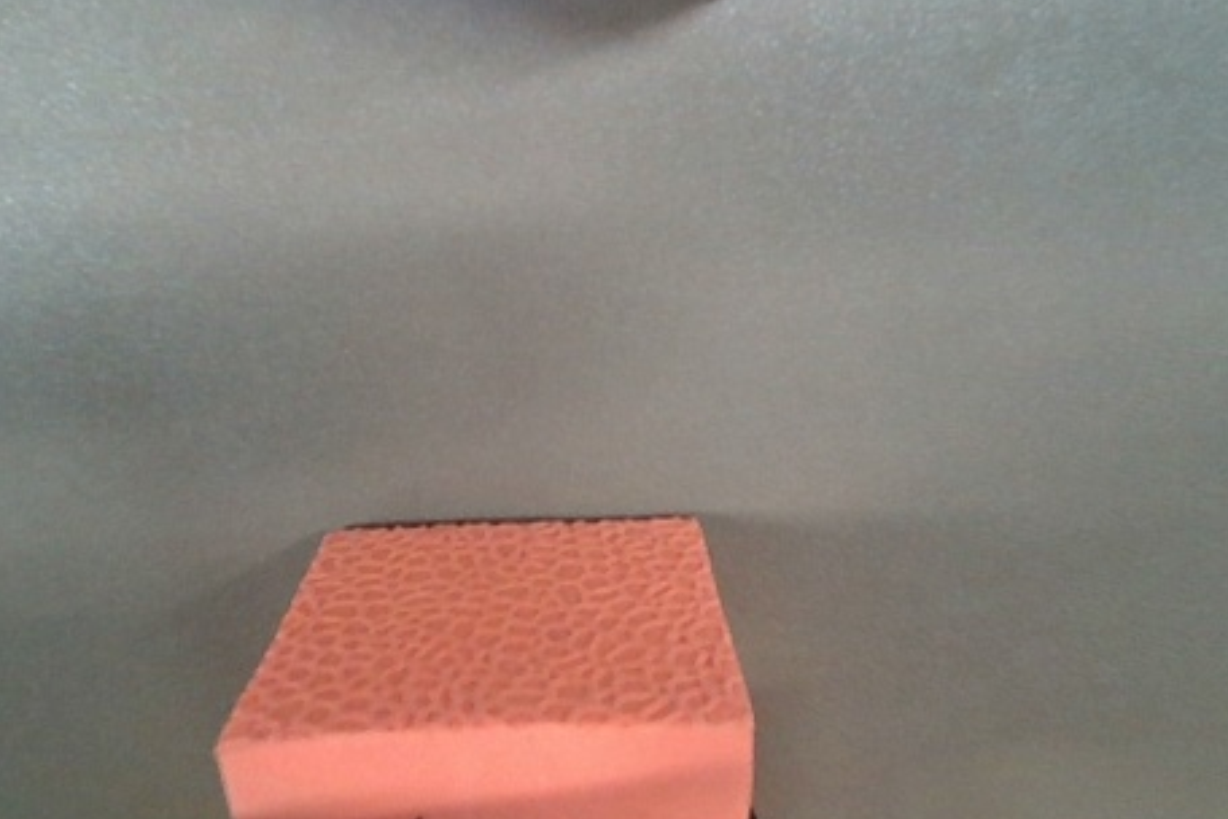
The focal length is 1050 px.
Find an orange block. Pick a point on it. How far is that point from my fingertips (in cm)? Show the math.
Where the fingertips would meet: at (519, 804), depth ≈ 16.4 cm
Orange block: at (488, 742), depth ≈ 11.3 cm
Forward = object depth - fingertip depth = 11.3 - 16.4 = -5.1 cm
Right of the fingertips ≈ 0.0 cm
Down from the fingertips ≈ -2.5 cm
Total distance = √(forward² + right² + down²) = √((-5.1)² + 0.0² + (-2.5)²) = 5.7 cm
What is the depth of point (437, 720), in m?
0.115
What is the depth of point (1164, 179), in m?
0.156
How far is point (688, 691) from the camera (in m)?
0.119
